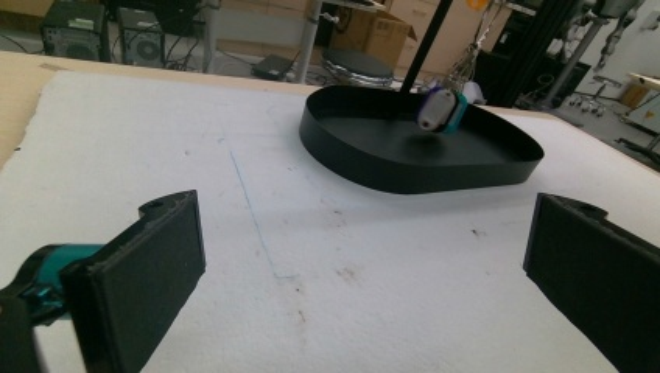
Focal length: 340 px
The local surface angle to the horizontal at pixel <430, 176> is 90 degrees.
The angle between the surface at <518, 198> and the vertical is 90 degrees.
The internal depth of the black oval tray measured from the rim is 1.2 inches.
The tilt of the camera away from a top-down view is 56 degrees.
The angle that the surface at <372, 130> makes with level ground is 1 degree.
